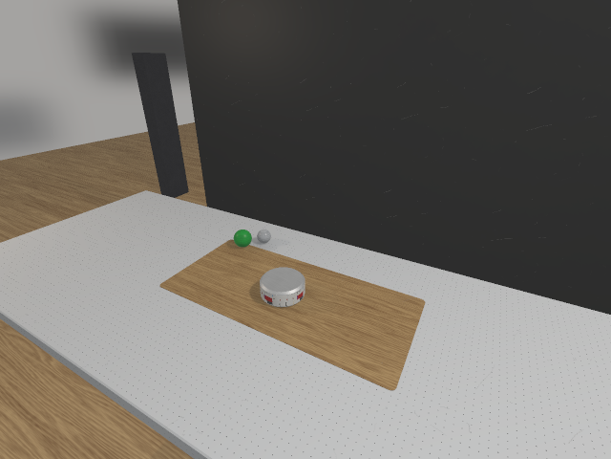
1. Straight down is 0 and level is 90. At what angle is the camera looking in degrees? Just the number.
62
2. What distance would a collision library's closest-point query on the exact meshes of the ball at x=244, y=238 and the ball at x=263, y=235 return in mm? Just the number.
14
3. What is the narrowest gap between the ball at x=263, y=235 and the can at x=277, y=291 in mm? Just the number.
147
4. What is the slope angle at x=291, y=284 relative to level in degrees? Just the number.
1
